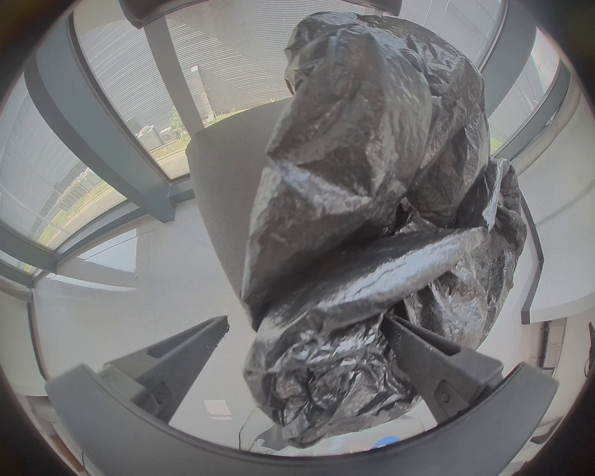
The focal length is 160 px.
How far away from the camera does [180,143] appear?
45.7 cm

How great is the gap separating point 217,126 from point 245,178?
0.384ft

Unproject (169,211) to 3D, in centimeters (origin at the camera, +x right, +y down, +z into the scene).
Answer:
(-52.7, -11.4, 54.7)

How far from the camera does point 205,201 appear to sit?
0.143 meters

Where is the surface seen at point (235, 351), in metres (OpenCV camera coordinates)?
(-0.204, 0.372, 0.442)

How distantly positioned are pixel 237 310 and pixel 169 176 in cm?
61.7

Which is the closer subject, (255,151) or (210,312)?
(255,151)

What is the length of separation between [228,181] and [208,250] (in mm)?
491

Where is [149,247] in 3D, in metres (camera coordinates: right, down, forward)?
(-0.631, 0.038, 0.531)

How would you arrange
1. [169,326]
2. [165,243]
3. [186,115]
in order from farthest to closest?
[165,243] → [169,326] → [186,115]

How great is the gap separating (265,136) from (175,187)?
62.1 cm

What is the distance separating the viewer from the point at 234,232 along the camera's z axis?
5.16 inches

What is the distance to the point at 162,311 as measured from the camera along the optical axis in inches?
18.02

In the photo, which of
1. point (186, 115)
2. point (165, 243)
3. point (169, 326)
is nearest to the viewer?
point (186, 115)

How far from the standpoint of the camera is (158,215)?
50.8cm

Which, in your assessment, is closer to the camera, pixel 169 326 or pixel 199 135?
pixel 199 135

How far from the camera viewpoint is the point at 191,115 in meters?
0.149

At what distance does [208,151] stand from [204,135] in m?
0.039

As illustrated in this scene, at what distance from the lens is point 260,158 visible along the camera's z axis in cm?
15.4

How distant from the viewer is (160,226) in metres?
0.563

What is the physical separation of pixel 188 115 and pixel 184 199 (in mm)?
569

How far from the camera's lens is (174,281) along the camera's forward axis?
1.644 feet

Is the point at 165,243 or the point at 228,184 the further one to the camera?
the point at 165,243
